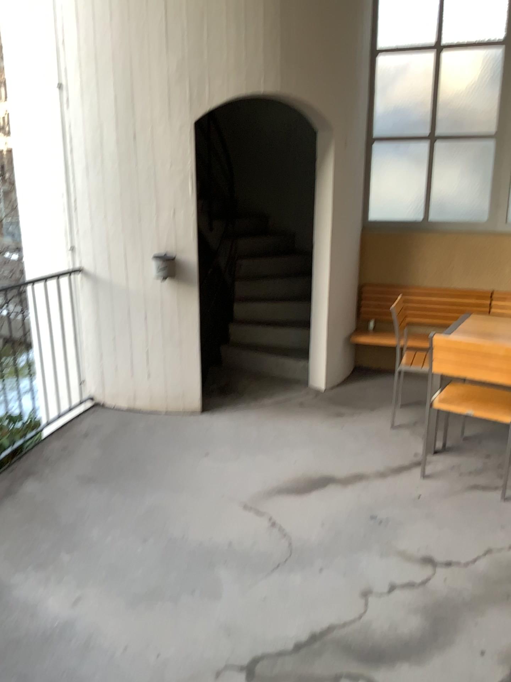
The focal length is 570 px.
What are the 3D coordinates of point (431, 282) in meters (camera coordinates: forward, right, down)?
(4.84, 1.51, -0.44)

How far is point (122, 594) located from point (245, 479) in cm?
106

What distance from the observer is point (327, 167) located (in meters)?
4.24

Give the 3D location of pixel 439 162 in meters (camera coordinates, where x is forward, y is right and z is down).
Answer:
(4.78, 1.56, -1.45)

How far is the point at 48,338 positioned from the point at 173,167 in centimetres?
163

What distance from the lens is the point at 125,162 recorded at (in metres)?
3.72

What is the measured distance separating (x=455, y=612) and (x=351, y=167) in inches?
129

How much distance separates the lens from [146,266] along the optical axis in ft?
12.7

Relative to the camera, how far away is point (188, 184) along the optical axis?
3.70 metres

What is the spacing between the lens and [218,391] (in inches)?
178

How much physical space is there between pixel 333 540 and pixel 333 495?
1.37ft

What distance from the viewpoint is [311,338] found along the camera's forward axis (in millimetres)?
4602

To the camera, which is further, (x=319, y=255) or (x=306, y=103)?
(x=319, y=255)

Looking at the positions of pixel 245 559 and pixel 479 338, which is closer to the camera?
pixel 245 559

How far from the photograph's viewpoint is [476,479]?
317 centimetres

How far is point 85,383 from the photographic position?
429 centimetres

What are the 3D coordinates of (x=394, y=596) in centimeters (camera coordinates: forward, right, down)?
(227, 56, 106)

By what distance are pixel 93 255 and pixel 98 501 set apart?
1763mm

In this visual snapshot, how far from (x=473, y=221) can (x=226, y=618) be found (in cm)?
387

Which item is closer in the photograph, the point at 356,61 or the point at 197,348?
the point at 197,348

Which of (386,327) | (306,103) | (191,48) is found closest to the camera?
(191,48)

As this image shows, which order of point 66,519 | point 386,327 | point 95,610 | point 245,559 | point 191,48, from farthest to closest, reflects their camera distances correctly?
1. point 386,327
2. point 191,48
3. point 66,519
4. point 245,559
5. point 95,610

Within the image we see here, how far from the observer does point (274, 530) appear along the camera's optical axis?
107 inches
